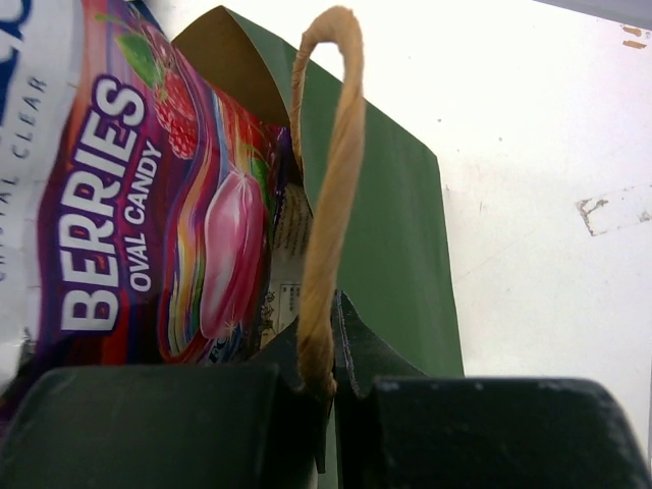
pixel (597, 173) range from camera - 0.477 m.
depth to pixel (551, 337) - 0.443 m.
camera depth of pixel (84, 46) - 0.075 m.
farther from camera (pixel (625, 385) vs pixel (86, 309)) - Pixel (625, 385).
